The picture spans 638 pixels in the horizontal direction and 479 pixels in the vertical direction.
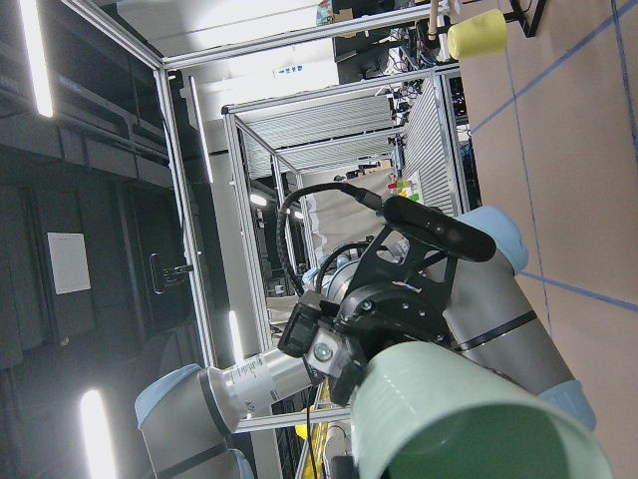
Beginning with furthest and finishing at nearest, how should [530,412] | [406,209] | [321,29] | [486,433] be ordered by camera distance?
[321,29] > [406,209] > [486,433] > [530,412]

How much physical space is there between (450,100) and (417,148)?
2.349ft

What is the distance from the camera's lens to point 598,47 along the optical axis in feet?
2.123

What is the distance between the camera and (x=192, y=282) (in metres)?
1.412

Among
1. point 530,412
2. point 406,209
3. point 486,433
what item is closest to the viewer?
point 530,412

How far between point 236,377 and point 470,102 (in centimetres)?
106.5

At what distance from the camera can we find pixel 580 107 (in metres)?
0.728

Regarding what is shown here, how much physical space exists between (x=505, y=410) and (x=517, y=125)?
94.5 cm

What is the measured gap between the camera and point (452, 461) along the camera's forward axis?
203 millimetres

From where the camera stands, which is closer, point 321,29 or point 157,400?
point 157,400

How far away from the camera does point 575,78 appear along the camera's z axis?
0.726 metres

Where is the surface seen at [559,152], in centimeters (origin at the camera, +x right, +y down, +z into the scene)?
(42.9, -15.4, 82.5)

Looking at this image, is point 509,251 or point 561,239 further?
point 561,239

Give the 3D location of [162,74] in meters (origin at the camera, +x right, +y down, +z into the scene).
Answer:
(-0.491, -0.511, 1.439)

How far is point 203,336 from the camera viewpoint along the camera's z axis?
4.718 feet

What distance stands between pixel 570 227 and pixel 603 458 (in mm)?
752

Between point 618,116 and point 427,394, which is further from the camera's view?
point 618,116

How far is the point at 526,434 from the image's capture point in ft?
0.597

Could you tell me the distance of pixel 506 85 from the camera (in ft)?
3.377

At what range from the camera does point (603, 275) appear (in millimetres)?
746

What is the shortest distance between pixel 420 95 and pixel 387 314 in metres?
2.258

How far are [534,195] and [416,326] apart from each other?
0.770m

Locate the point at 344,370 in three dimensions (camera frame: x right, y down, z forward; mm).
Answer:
(12, 68, 236)
